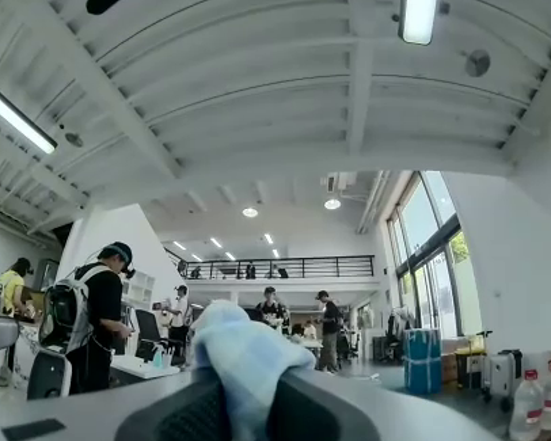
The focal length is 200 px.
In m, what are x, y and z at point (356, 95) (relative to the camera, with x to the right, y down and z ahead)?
(0.642, -0.999, 1.525)

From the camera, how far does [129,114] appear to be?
159.0 centimetres

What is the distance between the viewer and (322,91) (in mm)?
1674

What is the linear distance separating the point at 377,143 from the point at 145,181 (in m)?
2.755

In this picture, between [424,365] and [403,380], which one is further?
[403,380]

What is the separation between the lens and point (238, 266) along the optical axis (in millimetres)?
6902

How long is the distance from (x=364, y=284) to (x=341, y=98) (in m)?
6.063

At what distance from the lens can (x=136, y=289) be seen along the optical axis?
370.4 centimetres

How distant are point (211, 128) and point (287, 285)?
18.722ft

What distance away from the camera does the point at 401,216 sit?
5810 millimetres

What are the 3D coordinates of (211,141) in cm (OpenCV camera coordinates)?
(-66.1, -85.3, 210.0)

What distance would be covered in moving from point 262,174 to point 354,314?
20.853 ft

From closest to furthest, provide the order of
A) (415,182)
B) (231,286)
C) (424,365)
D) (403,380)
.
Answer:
(424,365), (403,380), (415,182), (231,286)

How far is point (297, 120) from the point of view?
1931 millimetres

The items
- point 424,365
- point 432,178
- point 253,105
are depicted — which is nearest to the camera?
point 253,105

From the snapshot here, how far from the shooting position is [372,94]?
65.33 inches

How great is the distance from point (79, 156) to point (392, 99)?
3493mm

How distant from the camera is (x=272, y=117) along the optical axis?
1.899 metres

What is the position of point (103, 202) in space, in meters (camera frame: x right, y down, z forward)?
(-2.526, -0.375, 2.488)

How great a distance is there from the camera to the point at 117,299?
94.5 cm

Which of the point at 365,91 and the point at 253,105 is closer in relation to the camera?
the point at 365,91

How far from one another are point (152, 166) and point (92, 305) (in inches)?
76.72

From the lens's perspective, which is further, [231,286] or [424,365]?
[231,286]
